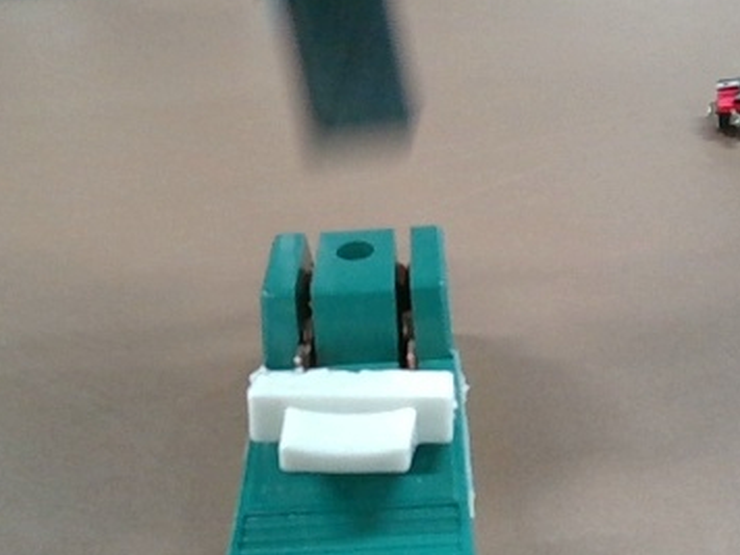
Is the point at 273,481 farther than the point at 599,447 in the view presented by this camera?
No

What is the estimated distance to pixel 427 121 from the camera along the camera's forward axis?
0.38 metres

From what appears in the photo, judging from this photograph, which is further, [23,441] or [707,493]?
[23,441]

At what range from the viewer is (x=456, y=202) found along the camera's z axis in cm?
30.9

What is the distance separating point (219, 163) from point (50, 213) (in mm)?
71

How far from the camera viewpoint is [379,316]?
17.5 centimetres

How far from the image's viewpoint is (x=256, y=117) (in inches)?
15.81

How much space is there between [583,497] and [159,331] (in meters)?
0.14

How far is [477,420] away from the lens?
204 mm

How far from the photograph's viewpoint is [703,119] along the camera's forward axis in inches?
14.15

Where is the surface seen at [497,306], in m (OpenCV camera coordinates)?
(0.040, 0.009, 0.247)

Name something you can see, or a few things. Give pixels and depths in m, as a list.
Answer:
- white lever [348, 416]: 0.153 m
- load switch [352, 520]: 0.140 m

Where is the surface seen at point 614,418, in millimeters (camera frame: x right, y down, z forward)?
(62, 36, 200)

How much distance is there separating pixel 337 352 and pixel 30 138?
286mm

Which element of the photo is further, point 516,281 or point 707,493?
point 516,281

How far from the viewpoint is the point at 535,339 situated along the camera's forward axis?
0.756 ft

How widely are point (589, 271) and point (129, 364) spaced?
14.6 centimetres

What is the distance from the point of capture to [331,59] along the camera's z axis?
0.18m
